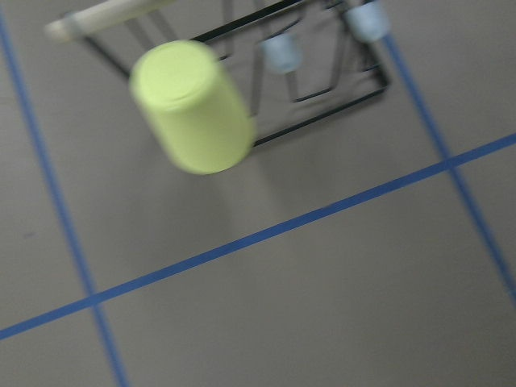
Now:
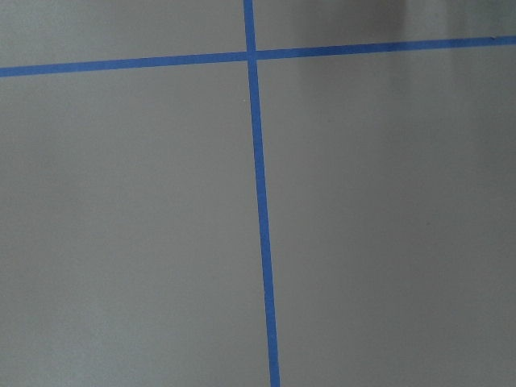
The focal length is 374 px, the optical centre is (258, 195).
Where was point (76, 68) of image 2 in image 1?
out of view
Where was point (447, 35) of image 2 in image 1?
[275, 219]
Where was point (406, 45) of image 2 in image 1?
[238, 242]
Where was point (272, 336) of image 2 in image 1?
out of view
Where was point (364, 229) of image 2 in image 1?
out of view
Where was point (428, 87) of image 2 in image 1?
[272, 279]
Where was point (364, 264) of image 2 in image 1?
out of view
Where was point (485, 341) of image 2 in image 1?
out of view
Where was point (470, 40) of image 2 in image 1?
[301, 217]
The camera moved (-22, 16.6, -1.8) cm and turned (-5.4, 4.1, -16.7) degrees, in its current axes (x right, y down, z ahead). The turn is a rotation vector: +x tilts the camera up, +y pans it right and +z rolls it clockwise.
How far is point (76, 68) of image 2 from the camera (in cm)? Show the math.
Same point in image 1: out of view, so can't triangulate
Estimated depth: about 40.6 cm
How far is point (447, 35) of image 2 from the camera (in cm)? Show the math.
Same point in image 1: (275, 219)
Lens distortion: small
Without the rotation = (275, 219) rotated by (5.4, -4.1, 16.7) degrees = (246, 184)
Parallax in x = 246 - 447 = -201 px
Pixels from centre = 246 - 258 = -12 px
Depth = (focal length * move right - pixels from centre * move ahead) / parallax = (374 * (-22) - (-12) * (-1.8)) / (-201) = (-8228 - 21.6) / (-201) = -8249.6 / (-201) = 41.0 cm
